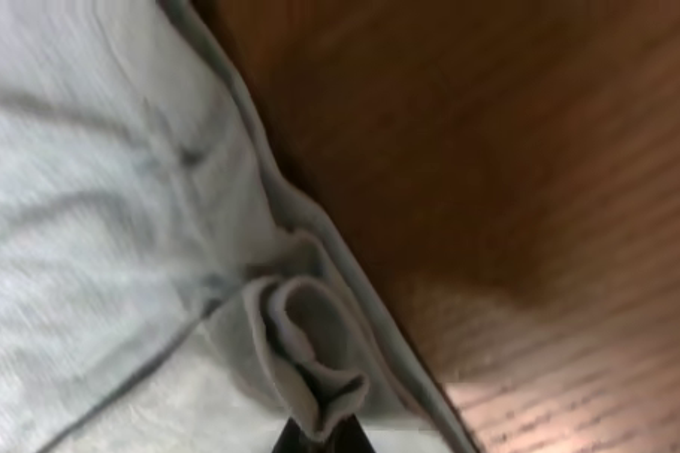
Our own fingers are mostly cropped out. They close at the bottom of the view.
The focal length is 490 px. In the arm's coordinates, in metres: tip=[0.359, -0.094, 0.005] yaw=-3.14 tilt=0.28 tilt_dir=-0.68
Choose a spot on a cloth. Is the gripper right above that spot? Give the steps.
Cloth: pixel (108, 311)
Going straight down, the gripper lands at: (336, 397)
Gap right in the picture: about -0.058 m
Gap up in the picture: about 0.016 m
Picture right, in the arm's axes = (cos(yaw), sin(yaw)) = (cos(-3.14), sin(-3.14)) = (-1.000, -0.002)
Picture up, in the arm's axes = (-sin(yaw), cos(yaw)) = (0.002, -1.000)
Move = gap right * picture right + gap up * picture up = -0.058 * (-1.000, -0.002) + 0.016 * (0.002, -1.000) = (0.058, -0.016) m
Target = tip + move = (0.359, -0.094) + (0.058, -0.016) = (0.417, -0.110) m
Length of the move = sqrt(0.058^2 + (-0.016)^2) = 0.060 m
Lined up (within 0.02 m)? 0.060 >= 0.02, so no
